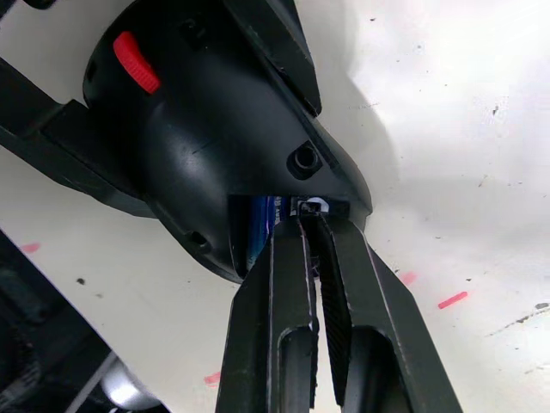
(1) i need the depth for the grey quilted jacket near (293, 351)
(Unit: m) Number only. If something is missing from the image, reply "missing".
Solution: missing
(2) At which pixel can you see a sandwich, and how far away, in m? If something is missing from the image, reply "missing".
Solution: missing
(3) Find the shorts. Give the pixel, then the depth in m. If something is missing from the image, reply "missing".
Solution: missing
(4) In this photo, does the small cylindrical battery near (262, 225) lie less than 0.06m from the point the shot was taken from? Yes or no? If something is missing from the image, reply "missing".
Solution: no
